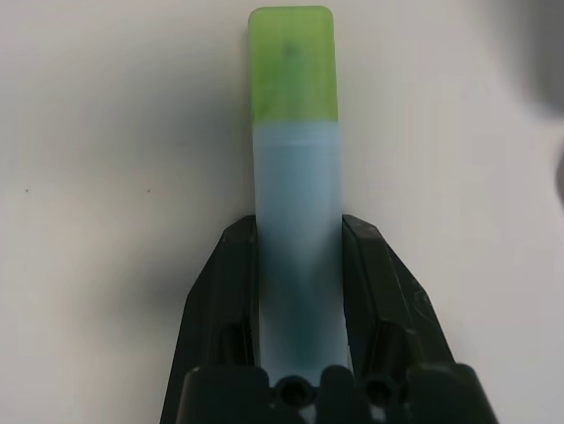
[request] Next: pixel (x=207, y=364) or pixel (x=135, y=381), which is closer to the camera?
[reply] pixel (x=207, y=364)
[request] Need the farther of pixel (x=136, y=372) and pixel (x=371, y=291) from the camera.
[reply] pixel (x=136, y=372)
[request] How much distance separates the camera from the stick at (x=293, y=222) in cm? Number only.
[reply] 10.6
